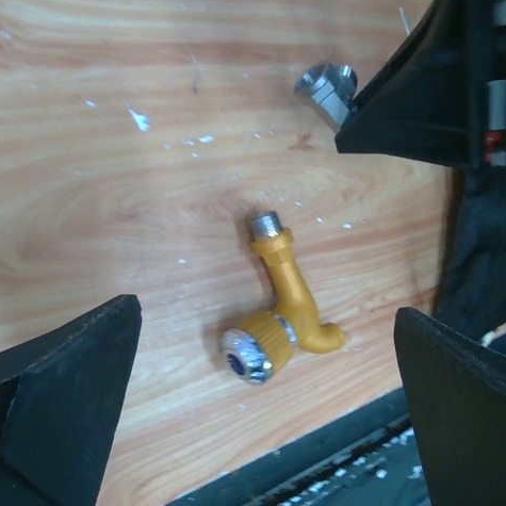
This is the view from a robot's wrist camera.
the brass-orange bent spout @ (261, 341) to the silver-grey fitting @ (327, 84) dist (inches): 5.8
the brass-orange bent spout camera range (inches): 10.5
the silver-grey fitting @ (327, 84) - width (inches): 1.3
the silver-grey fitting @ (327, 84) camera depth (inches): 9.8
